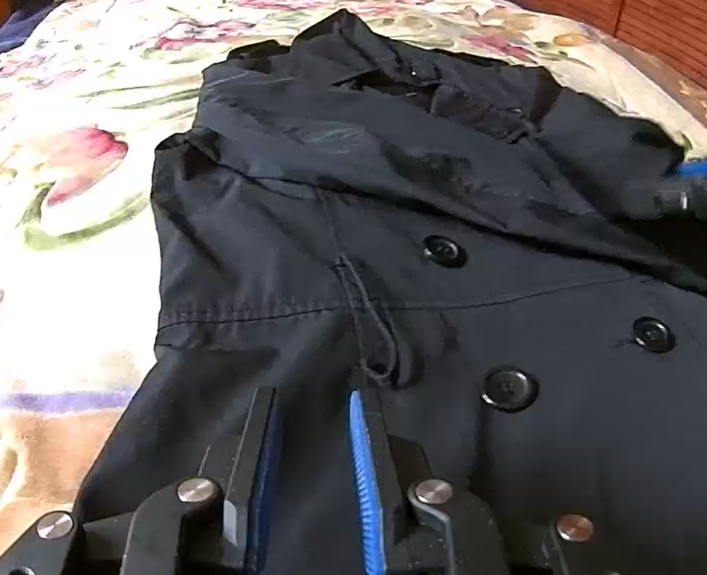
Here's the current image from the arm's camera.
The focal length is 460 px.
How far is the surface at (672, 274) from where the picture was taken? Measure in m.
roughly 0.246 meters
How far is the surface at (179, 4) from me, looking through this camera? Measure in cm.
roughly 79.9 centimeters
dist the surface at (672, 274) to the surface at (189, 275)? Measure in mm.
roughly 291 millimeters
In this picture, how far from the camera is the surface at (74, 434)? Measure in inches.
roughly 6.5 inches
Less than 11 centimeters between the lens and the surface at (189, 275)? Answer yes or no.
no
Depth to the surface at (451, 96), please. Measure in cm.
roughly 45.4 centimeters
